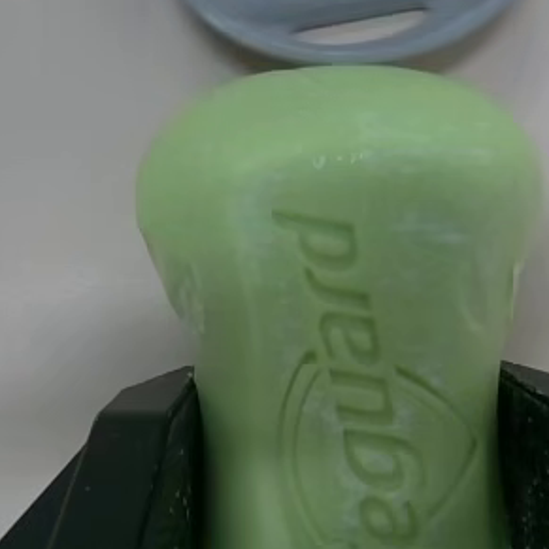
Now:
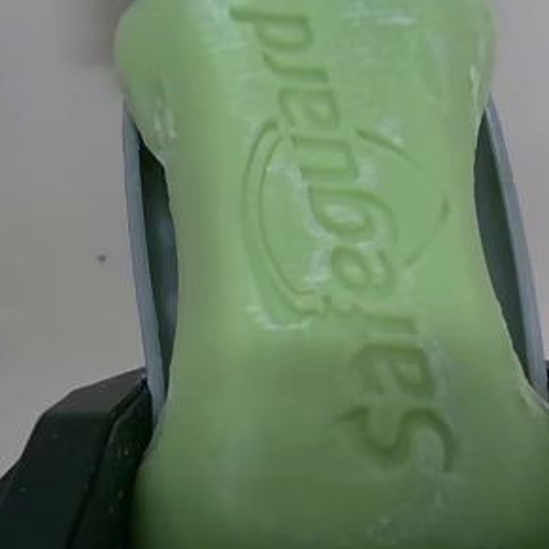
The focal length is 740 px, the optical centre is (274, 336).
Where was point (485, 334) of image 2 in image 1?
moved
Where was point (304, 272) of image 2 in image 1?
moved
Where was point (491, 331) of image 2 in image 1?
moved
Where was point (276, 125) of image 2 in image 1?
moved
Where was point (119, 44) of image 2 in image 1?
moved
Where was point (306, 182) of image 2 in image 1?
moved
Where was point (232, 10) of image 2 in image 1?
moved
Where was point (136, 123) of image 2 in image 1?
moved
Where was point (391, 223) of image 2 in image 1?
moved
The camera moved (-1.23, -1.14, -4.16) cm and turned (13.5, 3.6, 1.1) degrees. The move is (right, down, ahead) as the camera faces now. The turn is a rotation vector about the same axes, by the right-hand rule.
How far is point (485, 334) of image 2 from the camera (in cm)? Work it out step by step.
In image 1: it moved, so can't triangulate
Depth by eye ≈ 7.7 cm
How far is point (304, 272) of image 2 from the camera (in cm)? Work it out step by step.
In image 1: it moved, so can't triangulate
Depth by eye ≈ 7.6 cm
